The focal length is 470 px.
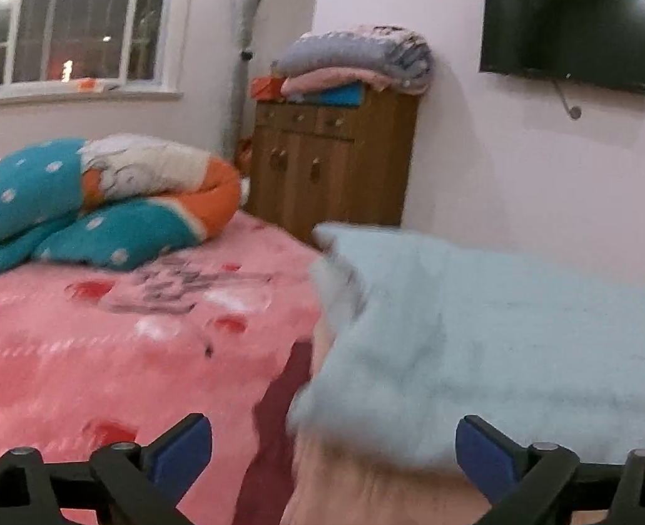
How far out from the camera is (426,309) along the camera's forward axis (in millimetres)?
277

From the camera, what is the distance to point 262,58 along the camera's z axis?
2.223 m

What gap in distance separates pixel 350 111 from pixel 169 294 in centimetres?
115.4

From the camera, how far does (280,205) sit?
2.077 metres

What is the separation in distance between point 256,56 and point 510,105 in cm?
138.2

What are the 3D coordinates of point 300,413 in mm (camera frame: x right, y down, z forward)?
(-11, 76, 226)

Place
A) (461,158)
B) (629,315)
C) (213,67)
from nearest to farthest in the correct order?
(629,315) → (461,158) → (213,67)

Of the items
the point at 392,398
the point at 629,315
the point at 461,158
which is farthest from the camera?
the point at 461,158

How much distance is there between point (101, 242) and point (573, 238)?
1216mm

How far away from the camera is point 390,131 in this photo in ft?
5.409

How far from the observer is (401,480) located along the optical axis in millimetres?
246

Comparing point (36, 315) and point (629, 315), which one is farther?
point (36, 315)

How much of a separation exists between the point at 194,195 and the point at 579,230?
3.407ft

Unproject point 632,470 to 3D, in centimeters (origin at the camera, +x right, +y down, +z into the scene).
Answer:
(6.1, 4.0, 7.0)

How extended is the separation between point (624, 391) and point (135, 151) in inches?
34.68

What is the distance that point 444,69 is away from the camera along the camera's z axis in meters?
1.549

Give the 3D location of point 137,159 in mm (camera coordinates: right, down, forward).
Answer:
(-359, -206, 844)

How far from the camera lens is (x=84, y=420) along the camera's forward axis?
16.10 inches

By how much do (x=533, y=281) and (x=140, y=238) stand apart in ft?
2.276

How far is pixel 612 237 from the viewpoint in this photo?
1111 mm

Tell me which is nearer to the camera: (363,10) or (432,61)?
(432,61)

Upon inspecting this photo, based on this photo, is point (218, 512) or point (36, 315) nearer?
point (218, 512)

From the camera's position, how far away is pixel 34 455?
0.078m
